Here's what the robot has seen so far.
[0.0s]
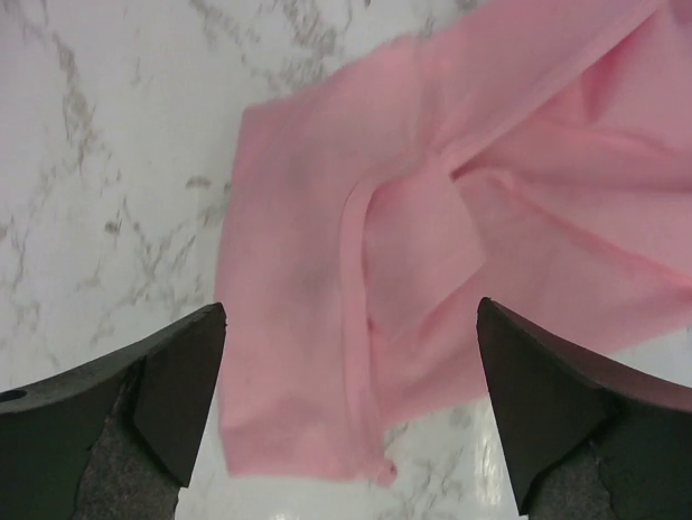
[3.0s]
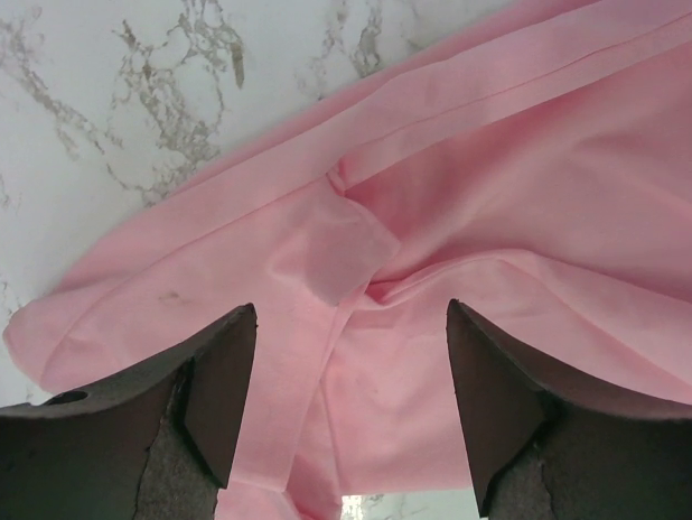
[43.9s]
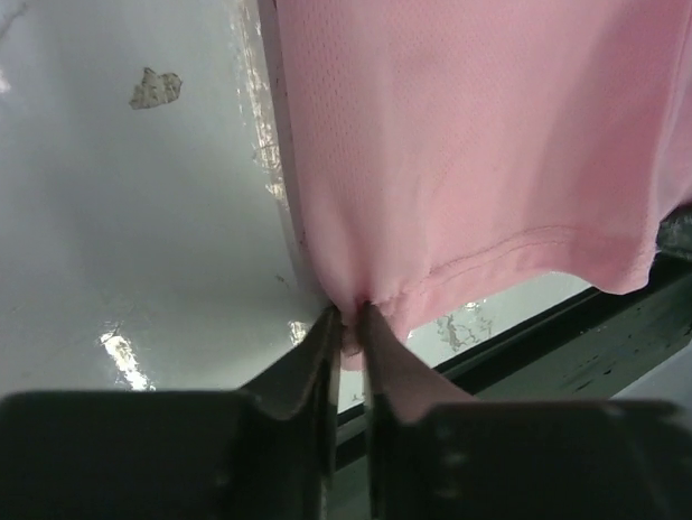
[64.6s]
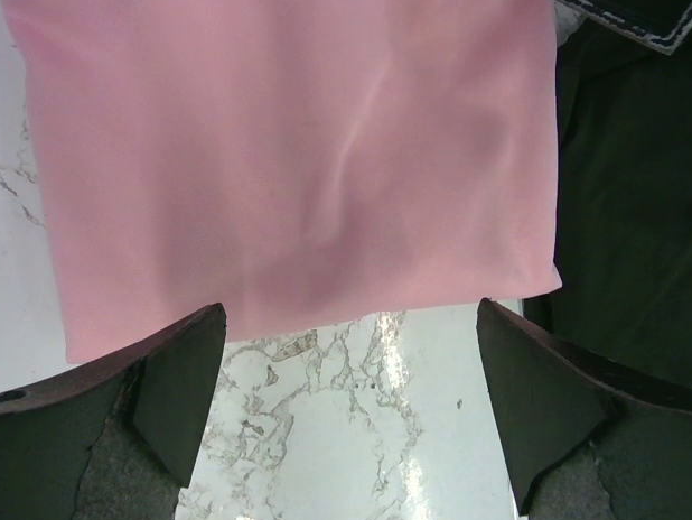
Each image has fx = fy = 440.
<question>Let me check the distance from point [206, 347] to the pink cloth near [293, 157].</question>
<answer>10.1cm.</answer>
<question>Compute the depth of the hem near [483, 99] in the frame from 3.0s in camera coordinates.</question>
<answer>18.5cm.</answer>
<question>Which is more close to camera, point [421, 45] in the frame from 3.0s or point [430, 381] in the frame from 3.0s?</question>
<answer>Point [421, 45] in the frame from 3.0s.</answer>
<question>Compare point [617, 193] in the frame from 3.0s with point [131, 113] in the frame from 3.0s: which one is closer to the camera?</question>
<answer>Point [617, 193] in the frame from 3.0s.</answer>
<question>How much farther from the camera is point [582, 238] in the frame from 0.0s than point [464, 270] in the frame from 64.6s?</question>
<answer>3.7cm.</answer>
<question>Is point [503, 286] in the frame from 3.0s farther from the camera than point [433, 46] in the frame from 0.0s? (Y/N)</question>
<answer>N.</answer>
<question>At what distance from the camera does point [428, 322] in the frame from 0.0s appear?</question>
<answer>25.7cm.</answer>
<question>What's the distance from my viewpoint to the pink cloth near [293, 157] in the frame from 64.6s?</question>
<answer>19.9cm.</answer>
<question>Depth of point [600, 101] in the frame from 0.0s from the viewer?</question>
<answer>25.8cm.</answer>
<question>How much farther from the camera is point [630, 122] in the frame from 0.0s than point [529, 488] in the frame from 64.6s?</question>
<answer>15.3cm.</answer>
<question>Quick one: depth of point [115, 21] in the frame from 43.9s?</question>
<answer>8.2cm.</answer>
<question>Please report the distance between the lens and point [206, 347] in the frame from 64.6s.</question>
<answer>13.0cm.</answer>
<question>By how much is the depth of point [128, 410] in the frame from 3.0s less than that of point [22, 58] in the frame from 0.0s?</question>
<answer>22.3cm.</answer>
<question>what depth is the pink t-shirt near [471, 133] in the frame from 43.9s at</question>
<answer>13.4cm.</answer>
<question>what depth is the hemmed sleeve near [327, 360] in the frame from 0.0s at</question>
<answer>25.2cm.</answer>
